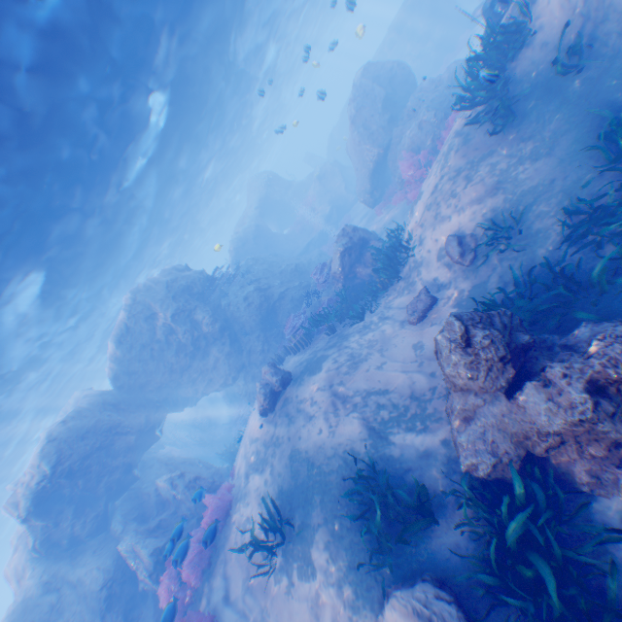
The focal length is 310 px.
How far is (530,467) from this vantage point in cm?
469

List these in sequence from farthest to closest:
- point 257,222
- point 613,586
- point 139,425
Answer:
point 257,222 > point 139,425 > point 613,586

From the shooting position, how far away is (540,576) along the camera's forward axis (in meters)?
4.32

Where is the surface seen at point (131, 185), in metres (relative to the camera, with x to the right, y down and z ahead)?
(-9.37, -6.58, 16.25)

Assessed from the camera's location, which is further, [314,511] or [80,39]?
[80,39]

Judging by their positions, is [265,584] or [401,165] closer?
[265,584]

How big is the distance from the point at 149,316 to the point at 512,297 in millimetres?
16009

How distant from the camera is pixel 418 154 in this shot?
15797mm

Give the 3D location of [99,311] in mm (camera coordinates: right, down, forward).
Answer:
(-15335, 35, 22562)

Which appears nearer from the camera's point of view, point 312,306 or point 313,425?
point 313,425

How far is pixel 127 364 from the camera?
15.8 metres

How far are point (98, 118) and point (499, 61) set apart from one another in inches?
523

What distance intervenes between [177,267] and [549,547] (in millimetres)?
19340

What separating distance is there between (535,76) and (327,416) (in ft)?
35.7

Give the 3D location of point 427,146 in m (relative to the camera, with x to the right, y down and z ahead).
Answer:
(5.71, -8.10, 15.30)

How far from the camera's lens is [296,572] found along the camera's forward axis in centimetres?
712

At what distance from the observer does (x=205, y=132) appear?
2177 cm

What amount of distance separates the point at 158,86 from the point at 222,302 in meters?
10.5

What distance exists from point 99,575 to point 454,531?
12363 mm

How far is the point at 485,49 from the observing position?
9141 mm

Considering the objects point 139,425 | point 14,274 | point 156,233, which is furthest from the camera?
point 156,233

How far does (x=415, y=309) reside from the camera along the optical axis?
9773 millimetres

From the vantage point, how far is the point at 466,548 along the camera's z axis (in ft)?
16.9
